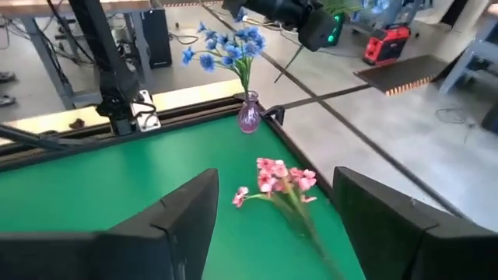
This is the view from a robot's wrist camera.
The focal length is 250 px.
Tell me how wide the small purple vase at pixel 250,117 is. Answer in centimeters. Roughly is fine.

5 centimeters.

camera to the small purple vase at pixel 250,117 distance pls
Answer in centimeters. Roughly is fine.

65 centimeters.

